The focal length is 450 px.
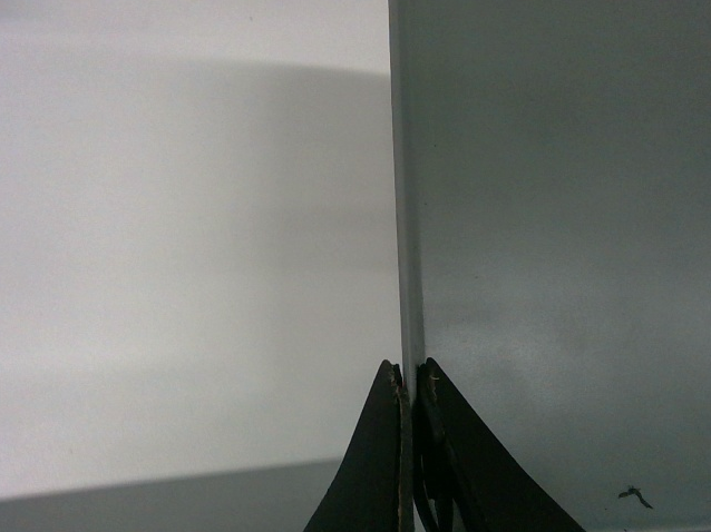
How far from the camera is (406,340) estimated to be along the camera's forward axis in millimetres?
103

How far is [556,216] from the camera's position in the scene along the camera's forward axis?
0.118 m

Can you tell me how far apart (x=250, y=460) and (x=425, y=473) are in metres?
0.129

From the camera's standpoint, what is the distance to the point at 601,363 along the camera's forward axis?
0.111m

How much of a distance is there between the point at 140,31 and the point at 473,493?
31.5cm

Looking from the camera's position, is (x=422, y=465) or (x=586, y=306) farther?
(x=586, y=306)

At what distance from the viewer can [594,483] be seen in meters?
0.103

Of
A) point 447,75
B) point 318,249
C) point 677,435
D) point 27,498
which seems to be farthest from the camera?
point 318,249

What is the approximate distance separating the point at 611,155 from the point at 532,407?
0.077 m

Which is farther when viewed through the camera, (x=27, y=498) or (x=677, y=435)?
(x=27, y=498)

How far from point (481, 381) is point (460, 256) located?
3.2 centimetres

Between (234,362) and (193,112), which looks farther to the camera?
(193,112)

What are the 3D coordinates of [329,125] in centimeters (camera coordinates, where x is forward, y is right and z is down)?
(27.1, -1.5, -8.5)

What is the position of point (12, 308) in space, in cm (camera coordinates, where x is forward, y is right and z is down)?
(20.6, -15.4, 1.9)

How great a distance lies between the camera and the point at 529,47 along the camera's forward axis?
136 mm

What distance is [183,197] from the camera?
0.790ft

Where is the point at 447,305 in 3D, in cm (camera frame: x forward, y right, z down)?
(11.6, 2.4, 1.0)

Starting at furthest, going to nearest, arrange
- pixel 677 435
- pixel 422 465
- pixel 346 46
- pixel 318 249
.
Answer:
1. pixel 346 46
2. pixel 318 249
3. pixel 677 435
4. pixel 422 465

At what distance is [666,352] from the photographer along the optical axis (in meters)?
0.115

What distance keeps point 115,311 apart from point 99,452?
0.204 feet

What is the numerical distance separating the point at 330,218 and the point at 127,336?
0.116 m

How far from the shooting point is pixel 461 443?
73 mm

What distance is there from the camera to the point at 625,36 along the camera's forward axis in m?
0.145
